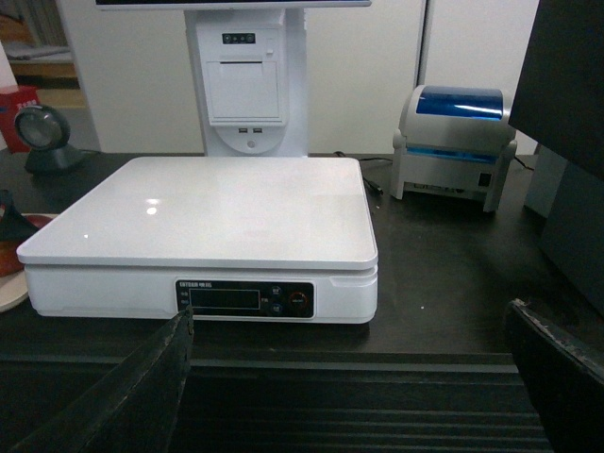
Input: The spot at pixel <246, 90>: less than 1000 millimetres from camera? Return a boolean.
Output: True
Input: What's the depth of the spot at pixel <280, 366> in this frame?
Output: 381 millimetres
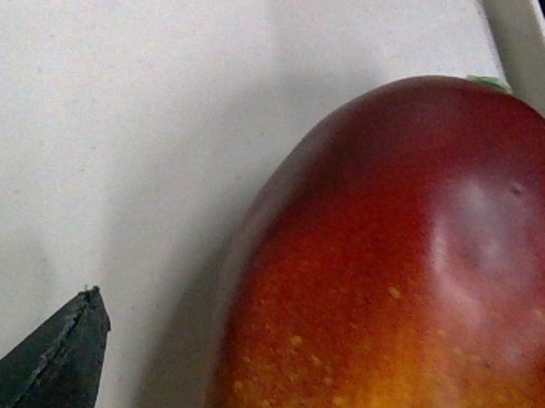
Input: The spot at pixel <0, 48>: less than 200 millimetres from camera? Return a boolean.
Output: True
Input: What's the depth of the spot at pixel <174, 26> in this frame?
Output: 146 millimetres
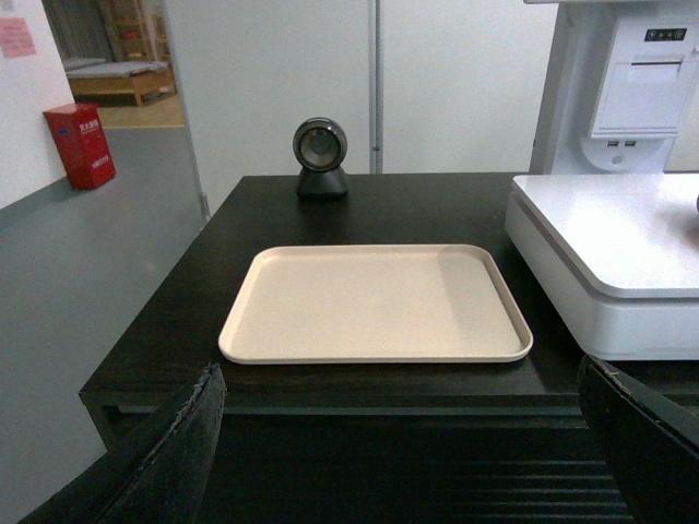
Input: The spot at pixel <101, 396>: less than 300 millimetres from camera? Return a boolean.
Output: False
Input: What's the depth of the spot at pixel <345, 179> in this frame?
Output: 787 millimetres
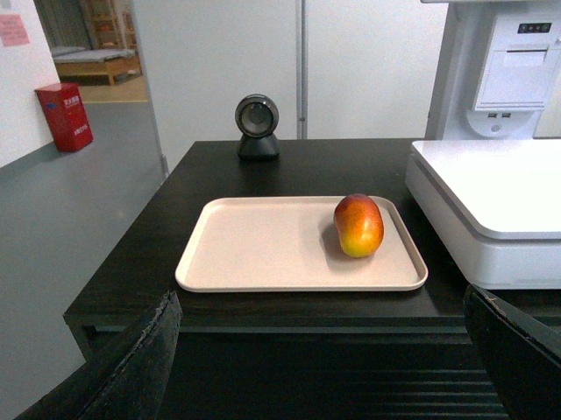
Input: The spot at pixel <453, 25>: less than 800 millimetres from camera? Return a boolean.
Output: True
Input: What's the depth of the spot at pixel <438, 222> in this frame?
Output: 465 millimetres
